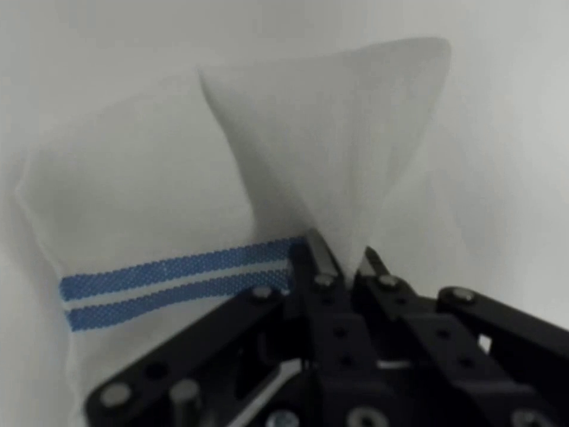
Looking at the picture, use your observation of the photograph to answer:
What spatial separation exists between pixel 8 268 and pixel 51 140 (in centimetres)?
5.8

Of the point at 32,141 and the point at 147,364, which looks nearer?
the point at 147,364

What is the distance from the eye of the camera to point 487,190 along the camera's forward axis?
0.206 metres

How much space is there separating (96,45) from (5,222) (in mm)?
77

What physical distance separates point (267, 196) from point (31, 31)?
10.2cm

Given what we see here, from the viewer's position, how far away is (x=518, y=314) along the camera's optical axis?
0.118m

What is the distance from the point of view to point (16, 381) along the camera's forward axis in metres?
0.179

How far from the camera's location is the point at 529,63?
0.194 m

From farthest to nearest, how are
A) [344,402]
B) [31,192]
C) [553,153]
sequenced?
1. [553,153]
2. [31,192]
3. [344,402]

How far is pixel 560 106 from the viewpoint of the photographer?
0.203m

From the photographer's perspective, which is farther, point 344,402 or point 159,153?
point 159,153

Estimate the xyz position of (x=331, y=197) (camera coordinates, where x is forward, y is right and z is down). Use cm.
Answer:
(15.5, 1.6, -0.6)

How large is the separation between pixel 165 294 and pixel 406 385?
0.100 m

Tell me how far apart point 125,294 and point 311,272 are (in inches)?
3.01

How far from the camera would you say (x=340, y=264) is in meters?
0.145

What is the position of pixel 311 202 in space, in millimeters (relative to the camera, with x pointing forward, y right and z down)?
(157, 9, -4)

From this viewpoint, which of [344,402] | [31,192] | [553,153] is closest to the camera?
[344,402]

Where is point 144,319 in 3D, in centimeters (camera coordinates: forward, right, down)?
(16.5, -5.4, 4.1)

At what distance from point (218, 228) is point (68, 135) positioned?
2.50 inches

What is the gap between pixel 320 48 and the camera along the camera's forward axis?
171mm

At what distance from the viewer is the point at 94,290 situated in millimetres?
162

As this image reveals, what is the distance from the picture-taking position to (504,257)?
0.713ft
